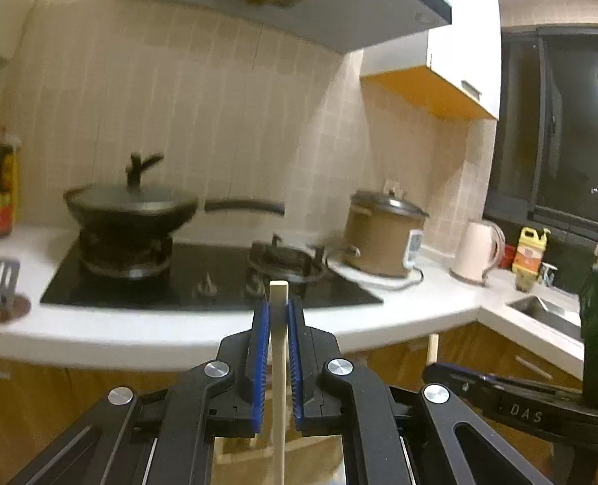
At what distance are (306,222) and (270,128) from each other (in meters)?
0.373

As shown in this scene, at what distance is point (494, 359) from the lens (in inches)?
30.49

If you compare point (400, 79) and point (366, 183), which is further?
point (366, 183)

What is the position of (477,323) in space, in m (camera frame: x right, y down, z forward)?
(0.569, 0.261, 0.844)

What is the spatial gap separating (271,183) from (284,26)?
22.20 inches

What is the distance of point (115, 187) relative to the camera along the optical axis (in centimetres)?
57.2

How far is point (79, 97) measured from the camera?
2.193 feet

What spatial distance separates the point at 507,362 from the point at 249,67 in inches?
48.76

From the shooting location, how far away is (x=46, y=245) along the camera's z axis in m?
0.585

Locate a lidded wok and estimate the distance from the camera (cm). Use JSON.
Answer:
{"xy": [134, 206], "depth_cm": 49.9}

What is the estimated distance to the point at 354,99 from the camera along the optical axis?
3.628 ft

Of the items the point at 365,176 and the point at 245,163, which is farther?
the point at 365,176

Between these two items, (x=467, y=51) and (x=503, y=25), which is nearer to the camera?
(x=467, y=51)

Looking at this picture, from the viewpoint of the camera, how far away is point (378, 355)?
0.668 meters

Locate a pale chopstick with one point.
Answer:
(279, 391)

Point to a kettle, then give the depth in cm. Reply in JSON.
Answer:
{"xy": [475, 251], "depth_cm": 104.9}

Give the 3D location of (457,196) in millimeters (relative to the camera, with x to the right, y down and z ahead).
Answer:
(731, -206, 1283)

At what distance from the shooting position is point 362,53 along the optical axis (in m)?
1.060

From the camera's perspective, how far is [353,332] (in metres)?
0.571

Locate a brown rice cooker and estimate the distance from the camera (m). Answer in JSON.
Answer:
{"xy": [380, 231], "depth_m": 0.918}

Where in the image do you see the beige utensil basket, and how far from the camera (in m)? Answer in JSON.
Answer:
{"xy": [249, 452], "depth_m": 0.228}

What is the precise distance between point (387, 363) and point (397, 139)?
3.153 ft

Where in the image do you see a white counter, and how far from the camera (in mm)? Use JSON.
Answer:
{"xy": [158, 331], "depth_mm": 421}
